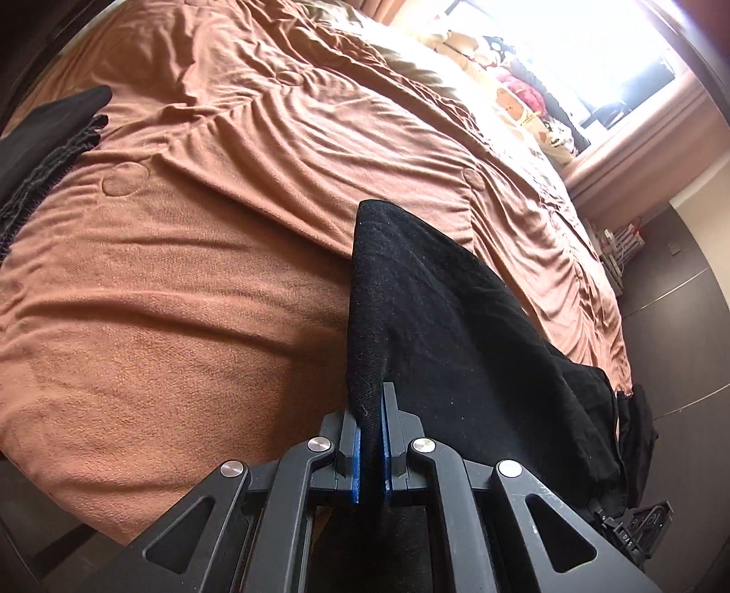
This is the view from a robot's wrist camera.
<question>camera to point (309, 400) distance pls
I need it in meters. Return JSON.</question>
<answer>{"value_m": 0.182}</answer>
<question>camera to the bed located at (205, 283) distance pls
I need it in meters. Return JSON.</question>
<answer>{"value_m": 0.182}</answer>
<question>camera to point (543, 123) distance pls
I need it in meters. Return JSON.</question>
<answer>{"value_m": 1.075}</answer>
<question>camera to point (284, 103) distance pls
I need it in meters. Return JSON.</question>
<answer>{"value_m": 0.330}</answer>
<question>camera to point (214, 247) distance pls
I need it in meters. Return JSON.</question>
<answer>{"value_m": 0.196}</answer>
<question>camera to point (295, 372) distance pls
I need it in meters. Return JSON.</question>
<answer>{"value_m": 0.186}</answer>
